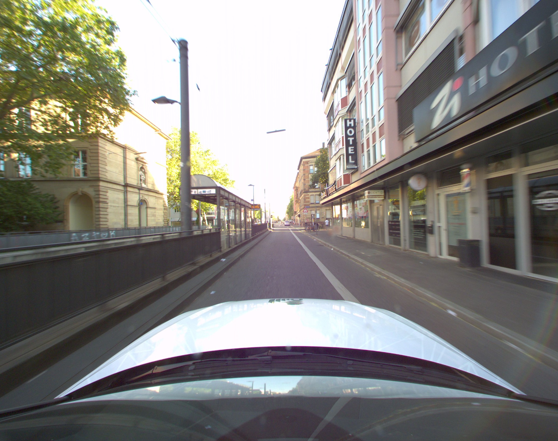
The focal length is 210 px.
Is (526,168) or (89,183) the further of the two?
(89,183)

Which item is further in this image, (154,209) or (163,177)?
(163,177)

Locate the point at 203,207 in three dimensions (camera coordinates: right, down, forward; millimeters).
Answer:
(-16804, -2399, 44414)

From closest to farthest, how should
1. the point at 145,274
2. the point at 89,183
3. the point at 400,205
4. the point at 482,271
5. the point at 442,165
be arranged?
the point at 145,274
the point at 482,271
the point at 442,165
the point at 400,205
the point at 89,183

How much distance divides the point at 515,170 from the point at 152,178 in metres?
35.6

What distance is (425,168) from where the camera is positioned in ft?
23.1

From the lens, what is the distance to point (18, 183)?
61.7ft

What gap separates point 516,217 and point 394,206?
5545 mm

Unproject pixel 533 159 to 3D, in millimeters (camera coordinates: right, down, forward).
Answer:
(5347, -1265, 4462)

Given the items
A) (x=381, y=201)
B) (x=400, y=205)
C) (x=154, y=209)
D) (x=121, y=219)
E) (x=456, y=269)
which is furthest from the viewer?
(x=154, y=209)

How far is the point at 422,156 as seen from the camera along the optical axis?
626 cm

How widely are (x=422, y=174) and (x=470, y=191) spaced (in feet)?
6.73

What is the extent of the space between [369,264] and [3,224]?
96.9 ft

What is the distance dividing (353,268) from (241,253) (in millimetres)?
4975

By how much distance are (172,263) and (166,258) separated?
260mm

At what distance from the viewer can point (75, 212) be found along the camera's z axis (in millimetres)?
22410

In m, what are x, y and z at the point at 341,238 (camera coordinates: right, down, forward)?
(4.62, 1.46, 16.47)

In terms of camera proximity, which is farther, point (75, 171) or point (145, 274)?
point (75, 171)

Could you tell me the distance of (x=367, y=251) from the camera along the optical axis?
31.1ft

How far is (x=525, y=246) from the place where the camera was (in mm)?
5734

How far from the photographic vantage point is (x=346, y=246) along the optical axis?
1154 centimetres

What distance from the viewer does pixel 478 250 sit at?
5588mm

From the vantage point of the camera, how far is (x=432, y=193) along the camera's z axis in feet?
24.0
